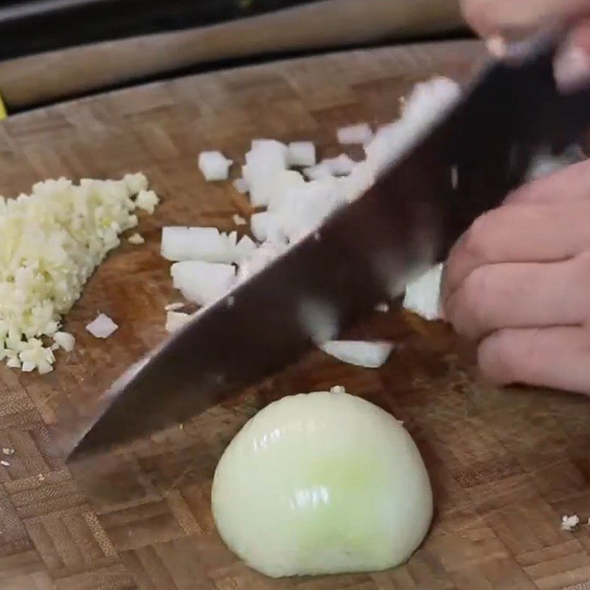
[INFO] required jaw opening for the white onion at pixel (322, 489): 75 mm.
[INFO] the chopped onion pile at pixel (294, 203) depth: 620 mm.
